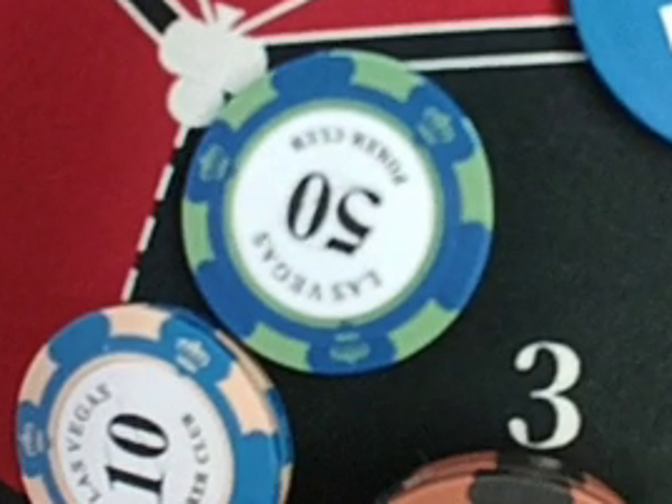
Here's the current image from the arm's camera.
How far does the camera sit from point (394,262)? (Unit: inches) 4 inches.
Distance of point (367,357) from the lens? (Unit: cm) 10 centimetres.
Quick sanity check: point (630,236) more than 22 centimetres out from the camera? Nope.
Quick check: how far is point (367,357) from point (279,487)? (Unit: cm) 2 centimetres.
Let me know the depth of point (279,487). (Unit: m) 0.11 metres.
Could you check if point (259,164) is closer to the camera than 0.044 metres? Nope.
